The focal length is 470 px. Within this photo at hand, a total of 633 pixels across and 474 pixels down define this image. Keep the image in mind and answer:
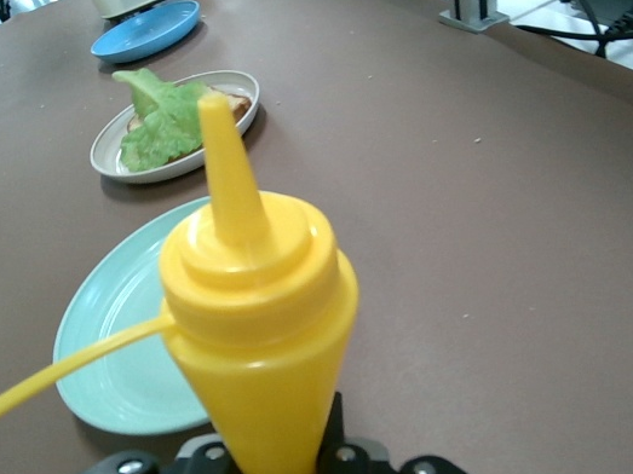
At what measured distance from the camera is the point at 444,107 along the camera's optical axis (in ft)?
1.415

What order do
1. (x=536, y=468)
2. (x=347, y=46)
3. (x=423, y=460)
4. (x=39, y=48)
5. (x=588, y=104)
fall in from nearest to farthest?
(x=423, y=460)
(x=536, y=468)
(x=588, y=104)
(x=347, y=46)
(x=39, y=48)

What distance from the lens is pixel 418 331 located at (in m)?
0.273

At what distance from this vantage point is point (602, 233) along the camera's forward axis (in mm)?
284

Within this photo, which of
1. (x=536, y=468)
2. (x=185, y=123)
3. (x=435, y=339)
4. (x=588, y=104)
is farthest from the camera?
(x=185, y=123)

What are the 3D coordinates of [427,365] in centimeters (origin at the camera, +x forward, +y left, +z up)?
(25.6, -6.2, -7.1)

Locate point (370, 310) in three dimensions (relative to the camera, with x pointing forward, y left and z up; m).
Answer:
(0.294, -0.034, -0.046)

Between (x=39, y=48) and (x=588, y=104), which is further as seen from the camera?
(x=39, y=48)

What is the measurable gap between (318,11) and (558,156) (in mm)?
486

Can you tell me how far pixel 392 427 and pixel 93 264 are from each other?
0.304m

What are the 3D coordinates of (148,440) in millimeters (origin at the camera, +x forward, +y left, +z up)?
(273, 99, -120)

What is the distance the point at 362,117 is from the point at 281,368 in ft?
1.328

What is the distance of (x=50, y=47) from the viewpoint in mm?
1014

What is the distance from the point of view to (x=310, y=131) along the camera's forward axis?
46.8 centimetres

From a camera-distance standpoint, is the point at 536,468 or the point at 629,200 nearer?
the point at 536,468

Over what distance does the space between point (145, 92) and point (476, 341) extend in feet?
1.392

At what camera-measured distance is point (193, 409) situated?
0.264 metres

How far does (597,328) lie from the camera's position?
24.2 cm

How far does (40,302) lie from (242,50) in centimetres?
44.5

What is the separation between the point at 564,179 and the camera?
1.065 ft

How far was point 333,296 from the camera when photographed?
0.276 ft

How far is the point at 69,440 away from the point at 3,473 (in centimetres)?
4.4

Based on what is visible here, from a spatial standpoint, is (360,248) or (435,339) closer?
(435,339)
